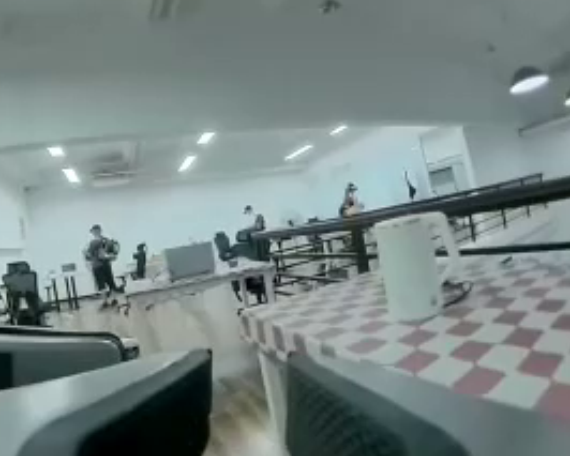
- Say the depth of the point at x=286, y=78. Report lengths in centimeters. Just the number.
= 338.2
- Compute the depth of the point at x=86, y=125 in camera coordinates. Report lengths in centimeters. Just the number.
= 250.4
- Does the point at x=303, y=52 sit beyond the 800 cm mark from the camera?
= No
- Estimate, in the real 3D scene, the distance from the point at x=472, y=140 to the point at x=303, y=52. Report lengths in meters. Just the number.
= 3.477
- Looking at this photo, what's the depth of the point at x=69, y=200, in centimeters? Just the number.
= 529.1
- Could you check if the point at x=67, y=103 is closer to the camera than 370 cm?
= Yes
